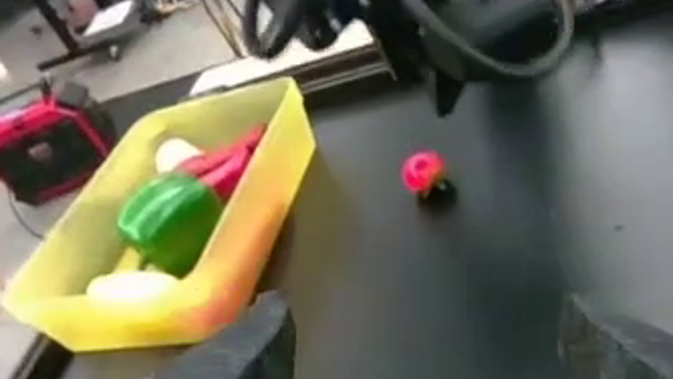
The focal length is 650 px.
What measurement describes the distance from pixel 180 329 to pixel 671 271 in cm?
32.2

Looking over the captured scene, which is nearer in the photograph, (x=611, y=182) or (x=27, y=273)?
(x=611, y=182)

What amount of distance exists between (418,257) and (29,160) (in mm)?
2736

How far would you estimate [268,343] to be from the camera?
0.087 metres

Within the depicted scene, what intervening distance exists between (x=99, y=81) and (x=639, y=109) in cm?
382.9

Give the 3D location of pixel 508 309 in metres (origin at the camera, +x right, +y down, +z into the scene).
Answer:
(0.102, 0.071, 0.380)

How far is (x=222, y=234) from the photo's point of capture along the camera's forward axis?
1.507 ft

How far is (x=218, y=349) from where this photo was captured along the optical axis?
0.274 feet

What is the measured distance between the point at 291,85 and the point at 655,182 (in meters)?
0.315

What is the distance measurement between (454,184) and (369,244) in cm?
7.9

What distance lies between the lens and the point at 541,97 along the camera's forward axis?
0.527 metres

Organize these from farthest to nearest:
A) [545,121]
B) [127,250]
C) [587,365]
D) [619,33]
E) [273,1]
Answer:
[127,250] > [619,33] > [545,121] > [273,1] > [587,365]

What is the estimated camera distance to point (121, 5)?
4509 mm

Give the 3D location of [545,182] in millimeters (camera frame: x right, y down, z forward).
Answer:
(146, -5, 449)

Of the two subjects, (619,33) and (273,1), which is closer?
(273,1)

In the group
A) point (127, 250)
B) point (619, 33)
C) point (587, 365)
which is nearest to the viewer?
point (587, 365)

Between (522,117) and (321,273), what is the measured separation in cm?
20.3

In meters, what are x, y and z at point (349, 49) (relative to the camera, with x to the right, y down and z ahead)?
(0.015, -0.151, 0.711)

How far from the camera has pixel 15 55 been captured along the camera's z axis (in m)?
4.999

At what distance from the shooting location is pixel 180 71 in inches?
138.64

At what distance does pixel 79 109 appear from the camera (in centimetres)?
273.8

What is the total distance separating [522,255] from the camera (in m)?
0.407

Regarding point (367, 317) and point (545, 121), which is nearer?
point (367, 317)
